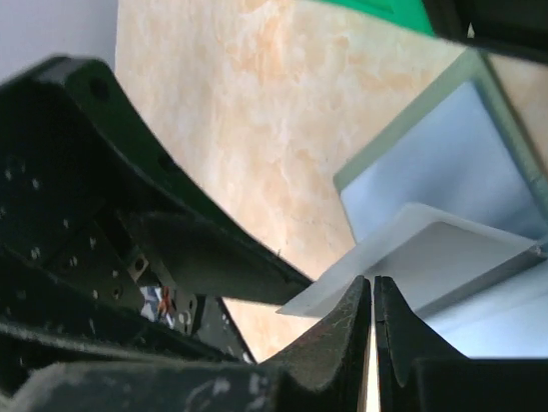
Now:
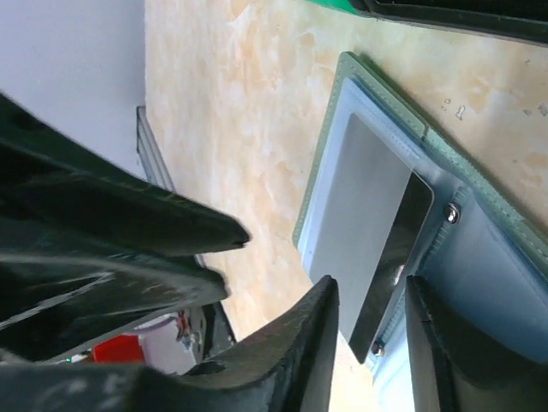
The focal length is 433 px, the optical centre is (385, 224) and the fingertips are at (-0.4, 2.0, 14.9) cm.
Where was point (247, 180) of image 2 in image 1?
[256, 166]
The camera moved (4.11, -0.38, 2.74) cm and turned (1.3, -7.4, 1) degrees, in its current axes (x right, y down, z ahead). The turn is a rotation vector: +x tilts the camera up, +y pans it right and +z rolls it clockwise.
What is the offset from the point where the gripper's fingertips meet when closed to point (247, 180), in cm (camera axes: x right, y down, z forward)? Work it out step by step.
In image 1: (256, 166)
Lens distortion: small
Corrected for the turn = (256, 166) rotated by (-1.3, 7.4, -1) degrees = (314, 179)
Parallax in x = 314 - 247 = 67 px
Pixels from centre = 314 - 385 = -71 px
Depth = (focal length · move right - pixels from centre · move ahead) / parallax = (433 · 4.11 - (-71) · 2.74) / 67 = (1779.63 - (-194.54)) / 67 = 1974.17 / 67 = 29.5 cm
Right of the camera = (x - centre x) · depth / focal length = (247 - 385) · 29.5 / 433 = -9.4 cm
Down from the camera = (y - centre y) · depth / focal length = (180 - 224) · 29.5 / 433 = -3.0 cm
From the fingertips = (right, down, depth) - fingertips = (-9.4, -3.0, 29.5) - (-0.4, 2.0, 14.9) = (-9.0, -5.0, 14.6) cm
Between the fingers? no
